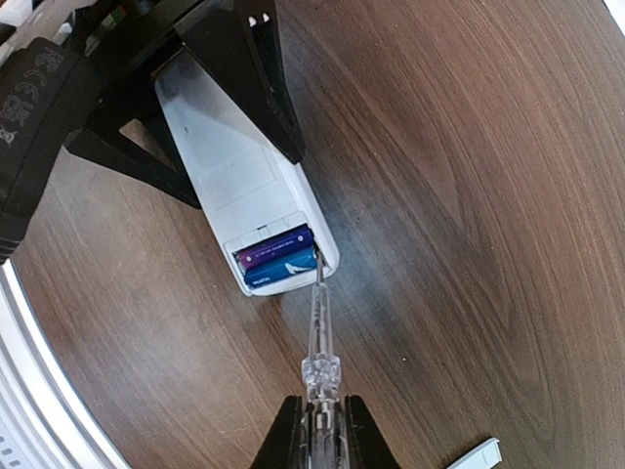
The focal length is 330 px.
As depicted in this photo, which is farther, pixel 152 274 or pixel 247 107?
pixel 152 274

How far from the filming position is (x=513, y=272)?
203mm

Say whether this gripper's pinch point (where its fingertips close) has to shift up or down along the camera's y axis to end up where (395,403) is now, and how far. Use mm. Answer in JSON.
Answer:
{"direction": "down", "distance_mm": 52}

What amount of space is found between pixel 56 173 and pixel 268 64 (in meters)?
0.150

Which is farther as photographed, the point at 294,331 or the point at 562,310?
the point at 562,310

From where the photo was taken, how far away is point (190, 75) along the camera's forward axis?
137mm

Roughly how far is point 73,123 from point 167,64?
0.100 metres

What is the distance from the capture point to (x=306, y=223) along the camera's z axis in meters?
0.145

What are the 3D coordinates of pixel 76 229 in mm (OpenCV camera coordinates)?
(-144, -2, 162)

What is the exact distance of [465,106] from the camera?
20.4 cm

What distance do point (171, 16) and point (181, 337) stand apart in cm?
15.7

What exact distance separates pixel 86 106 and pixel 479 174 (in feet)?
0.710

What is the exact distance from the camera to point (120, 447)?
15.7cm

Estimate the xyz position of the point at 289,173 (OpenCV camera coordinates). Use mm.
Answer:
(-12, -25, 140)

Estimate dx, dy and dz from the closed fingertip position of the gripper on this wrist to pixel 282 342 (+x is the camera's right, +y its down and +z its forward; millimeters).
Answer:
(-21, 7, 85)

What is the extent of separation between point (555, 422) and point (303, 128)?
315 millimetres

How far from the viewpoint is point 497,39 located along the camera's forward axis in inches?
8.49

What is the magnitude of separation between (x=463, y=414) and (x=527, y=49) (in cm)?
30.2

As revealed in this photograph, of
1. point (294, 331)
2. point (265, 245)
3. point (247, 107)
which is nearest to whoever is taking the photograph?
point (247, 107)

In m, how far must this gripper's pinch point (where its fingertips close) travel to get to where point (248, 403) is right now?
0.100

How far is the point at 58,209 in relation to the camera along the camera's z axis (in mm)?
161

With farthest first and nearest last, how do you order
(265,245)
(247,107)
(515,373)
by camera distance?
1. (515,373)
2. (265,245)
3. (247,107)

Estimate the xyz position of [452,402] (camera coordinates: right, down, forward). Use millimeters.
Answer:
(91, 114, 191)

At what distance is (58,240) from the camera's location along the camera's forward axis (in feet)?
0.525

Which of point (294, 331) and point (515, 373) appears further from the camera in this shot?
point (515, 373)

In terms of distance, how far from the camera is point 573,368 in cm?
21.0

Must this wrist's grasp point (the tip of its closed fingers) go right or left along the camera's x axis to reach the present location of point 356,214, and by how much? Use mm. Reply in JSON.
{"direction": "right", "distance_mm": 21}
